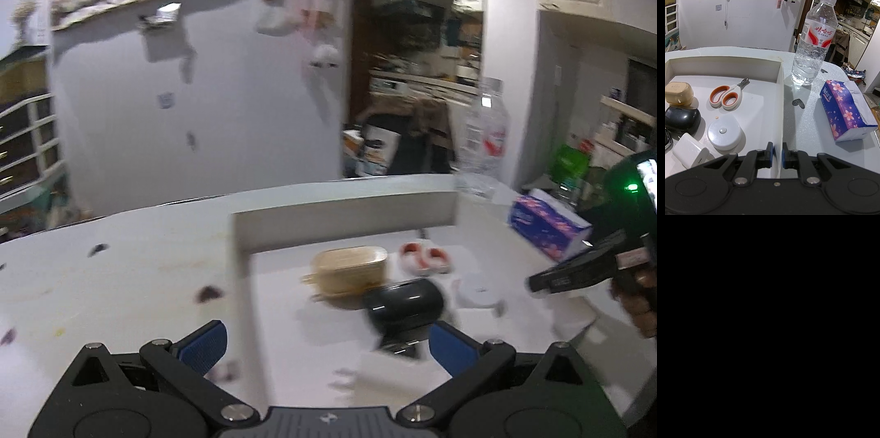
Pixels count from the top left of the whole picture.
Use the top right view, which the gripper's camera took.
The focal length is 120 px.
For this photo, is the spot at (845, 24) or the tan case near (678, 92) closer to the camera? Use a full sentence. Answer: Of the spot at (845, 24) and the tan case near (678, 92), the one in front from the camera's view is the tan case near (678, 92).
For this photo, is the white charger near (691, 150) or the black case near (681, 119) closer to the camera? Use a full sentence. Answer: Of the white charger near (691, 150) and the black case near (681, 119), the one in front from the camera's view is the white charger.
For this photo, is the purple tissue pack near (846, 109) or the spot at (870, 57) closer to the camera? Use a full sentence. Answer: Of the purple tissue pack near (846, 109) and the spot at (870, 57), the one in front from the camera's view is the purple tissue pack near (846, 109).
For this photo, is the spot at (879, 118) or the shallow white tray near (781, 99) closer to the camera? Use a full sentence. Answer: Of the spot at (879, 118) and the shallow white tray near (781, 99), the one in front from the camera's view is the shallow white tray near (781, 99).
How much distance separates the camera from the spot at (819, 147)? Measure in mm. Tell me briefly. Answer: Measured from the camera, the spot at (819, 147) is 187mm away.
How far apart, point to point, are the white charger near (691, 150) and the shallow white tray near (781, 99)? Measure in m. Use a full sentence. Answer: As the crow flies, the white charger near (691, 150) to the shallow white tray near (781, 99) is 0.142m.
